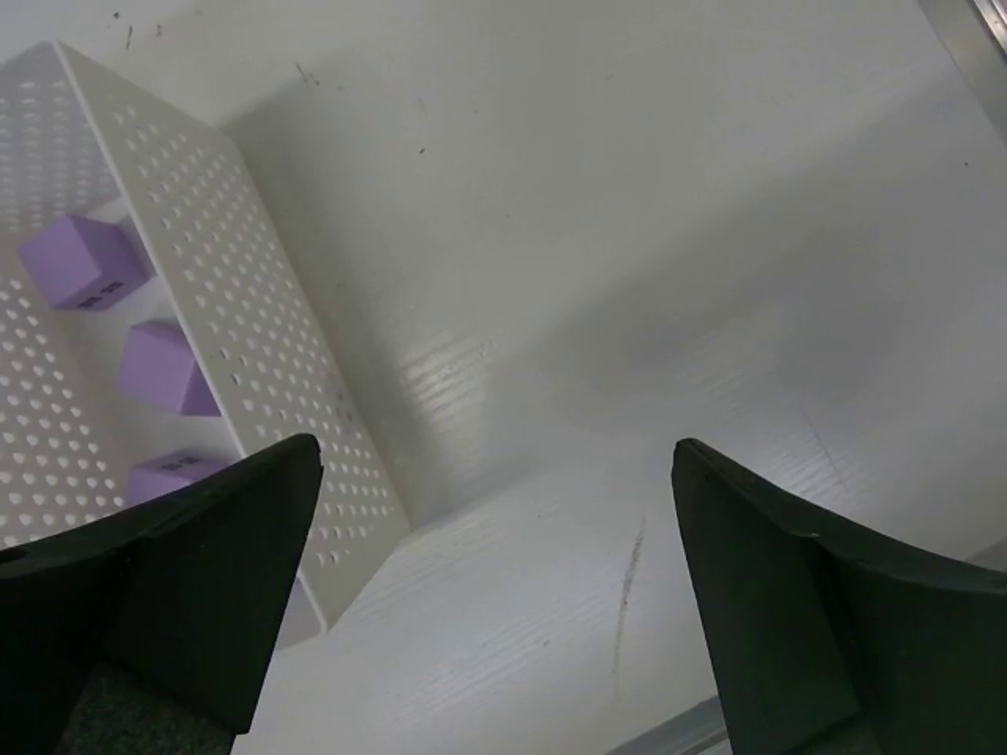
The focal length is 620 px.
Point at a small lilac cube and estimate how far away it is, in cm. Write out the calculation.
Position in the image: (82, 260)
Endpoints: (56, 222), (110, 305)
Size in the image = sqrt((110 - 56)**2 + (305 - 222)**2) = 99 px
Actual size ~ 4.1 cm
Depth = focal length * actual size / size in the image = 620 * 4.1 / 99 = 25.7 cm
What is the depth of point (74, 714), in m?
0.070
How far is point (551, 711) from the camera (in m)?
0.283
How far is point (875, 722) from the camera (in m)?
0.068
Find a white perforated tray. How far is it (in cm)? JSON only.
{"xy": [263, 365], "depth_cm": 22.1}
